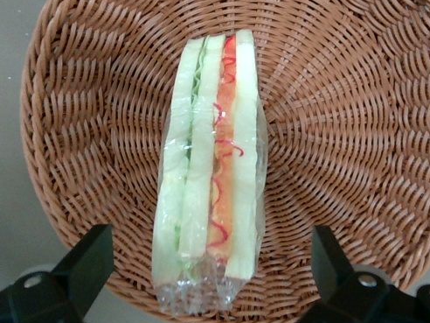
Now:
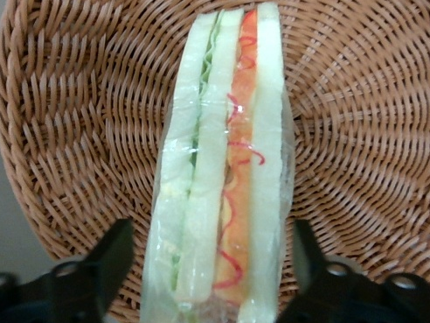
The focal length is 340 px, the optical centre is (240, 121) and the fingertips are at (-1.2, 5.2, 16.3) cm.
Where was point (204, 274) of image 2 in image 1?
[199, 237]
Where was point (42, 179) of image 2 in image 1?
[59, 180]
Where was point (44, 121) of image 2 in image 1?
[60, 131]
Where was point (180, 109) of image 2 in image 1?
[176, 116]
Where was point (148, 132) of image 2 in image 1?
[147, 138]
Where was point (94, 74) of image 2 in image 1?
[101, 91]
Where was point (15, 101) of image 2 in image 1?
[38, 114]
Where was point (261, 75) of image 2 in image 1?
[240, 88]
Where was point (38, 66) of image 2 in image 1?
[56, 85]
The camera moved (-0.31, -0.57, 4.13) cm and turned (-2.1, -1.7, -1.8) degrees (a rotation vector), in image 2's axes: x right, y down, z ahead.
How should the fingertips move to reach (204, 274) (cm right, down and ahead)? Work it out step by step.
Match in image 1: (199, 237)
Lens distortion: small
Corrected for the turn = (199, 237) rotated by (2.1, 1.7, 1.8) degrees = (206, 222)
Disparity in y = 222 - 274 = -52 px
Pixels from centre = 222 - 121 = 101 px
Depth = (focal length × move down - pixels from centre × move ahead) / disparity = (340 × (-0.57) - 101 × 4.13) / (-52) = (-193.8 - 417.13) / (-52) = -610.93 / (-52) = 11.7 cm
Right of the camera = (x - centre x) × depth / focal length = (204 - 240) × 11.7 / 340 = -1.2 cm
Down from the camera = (y - centre y) × depth / focal length = (274 - 121) × 11.7 / 340 = 5.3 cm
Offset = (right, down, depth) - fingertips = (-1.2, 5.3, 11.7) - (-1.2, 5.2, 16.3) = (0.0, 0.1, -4.6) cm
Would closing now pinch that exact spot? maybe
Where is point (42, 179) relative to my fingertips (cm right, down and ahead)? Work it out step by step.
Match in image 1: (59, 180)
Lens distortion: small
Corrected for the turn = (59, 180) rotated by (2.1, 1.7, 1.8) degrees = (71, 161)
Disparity in x = 71 - 42 = 29 px
Pixels from centre = 71 - 240 = -169 px
Depth = (focal length × move right - pixels from centre × move ahead) / disparity = (340 × (-0.31) - (-169) × 4.13) / 29 = (-105.4 - (-697.97)) / 29 = 592.57 / 29 = 20.4 cm
Right of the camera = (x - centre x) × depth / focal length = (42 - 240) × 20.4 / 340 = -11.9 cm
Down from the camera = (y - centre y) × depth / focal length = (179 - 121) × 20.4 / 340 = 3.5 cm
Offset = (right, down, depth) - fingertips = (-11.9, 3.5, 20.4) - (-1.2, 5.2, 16.3) = (-10.7, -1.7, 4.1) cm
Would closing now pinch that exact spot? no
